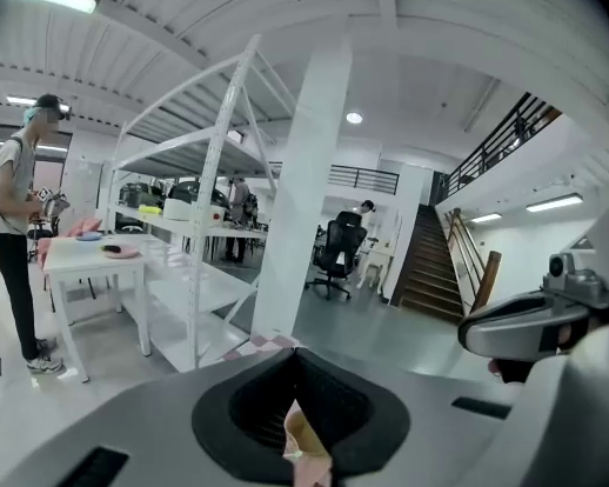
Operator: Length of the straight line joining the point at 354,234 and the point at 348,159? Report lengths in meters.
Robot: 5.217 meters
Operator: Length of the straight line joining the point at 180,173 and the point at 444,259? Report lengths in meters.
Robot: 4.795 meters
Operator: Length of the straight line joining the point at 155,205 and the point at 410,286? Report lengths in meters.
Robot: 3.635 meters
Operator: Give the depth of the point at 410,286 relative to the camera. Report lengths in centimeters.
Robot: 276.2 centimeters
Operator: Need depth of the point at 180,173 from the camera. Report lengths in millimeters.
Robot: 1438 millimeters
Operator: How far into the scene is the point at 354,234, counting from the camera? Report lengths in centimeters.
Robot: 214.0 centimeters
